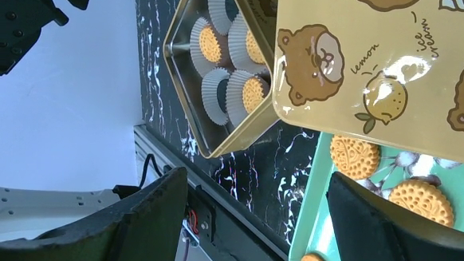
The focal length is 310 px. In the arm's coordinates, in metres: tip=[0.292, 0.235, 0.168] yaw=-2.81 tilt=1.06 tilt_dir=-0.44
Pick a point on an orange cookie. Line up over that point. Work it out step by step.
Orange cookie: at (417, 195)
Spot straight below the gripper: (376, 142)
Offset right in the image ≈ 0.016 m
Offset up in the image ≈ -0.043 m
Image right, in the arm's axes = (cos(yaw), sin(yaw)) = (cos(-2.81), sin(-2.81)) = (-0.946, -0.326)
Image up, in the arm's axes = (-sin(yaw), cos(yaw)) = (0.326, -0.946)
Move = offset right × image right + offset up × image up = 0.016 × (-0.946, -0.326) + (-0.043) × (0.326, -0.946) = (-0.029, 0.035) m
Goal = tip + move = (0.292, 0.235) + (-0.029, 0.035) = (0.263, 0.270) m
Length of the move = √((-0.029)² + 0.035²) = 0.045 m
Lined up before moving (within 0.02 m)? 0.045 ≥ 0.02, so no
